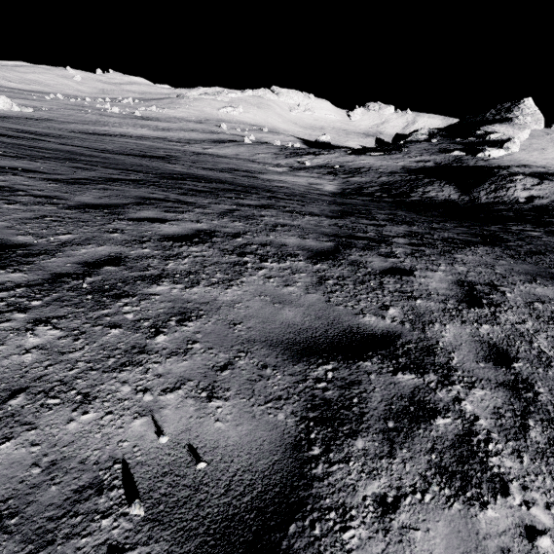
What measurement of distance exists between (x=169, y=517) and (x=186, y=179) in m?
11.9

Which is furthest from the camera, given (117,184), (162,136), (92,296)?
(162,136)

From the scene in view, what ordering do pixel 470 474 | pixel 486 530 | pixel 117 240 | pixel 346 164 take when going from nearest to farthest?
pixel 486 530 → pixel 470 474 → pixel 117 240 → pixel 346 164

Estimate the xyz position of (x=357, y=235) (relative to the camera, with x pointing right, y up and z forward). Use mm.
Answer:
(1790, 932, 6781)

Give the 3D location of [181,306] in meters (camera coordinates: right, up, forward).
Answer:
(-0.87, -0.26, 2.90)

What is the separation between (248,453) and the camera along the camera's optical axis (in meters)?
1.66

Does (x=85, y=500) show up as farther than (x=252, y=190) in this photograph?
No

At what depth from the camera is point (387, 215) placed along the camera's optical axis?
11.0 metres

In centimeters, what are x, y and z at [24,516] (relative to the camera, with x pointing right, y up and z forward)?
(-99, -94, 129)

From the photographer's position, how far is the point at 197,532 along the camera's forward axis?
1316 mm

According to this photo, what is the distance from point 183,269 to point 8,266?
63.8 inches

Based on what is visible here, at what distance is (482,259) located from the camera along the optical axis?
629cm

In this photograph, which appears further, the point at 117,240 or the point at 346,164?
the point at 346,164

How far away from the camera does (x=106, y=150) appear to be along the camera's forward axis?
22171 mm

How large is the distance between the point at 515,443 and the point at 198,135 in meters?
73.4

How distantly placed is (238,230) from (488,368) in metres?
4.18

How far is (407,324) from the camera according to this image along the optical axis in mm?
3177

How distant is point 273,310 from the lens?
308 cm

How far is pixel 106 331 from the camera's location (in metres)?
2.40

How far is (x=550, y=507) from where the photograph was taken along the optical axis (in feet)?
5.24

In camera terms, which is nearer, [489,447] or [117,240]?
[489,447]

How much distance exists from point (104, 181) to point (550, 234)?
15761 mm

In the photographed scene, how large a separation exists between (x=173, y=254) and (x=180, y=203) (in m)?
3.43
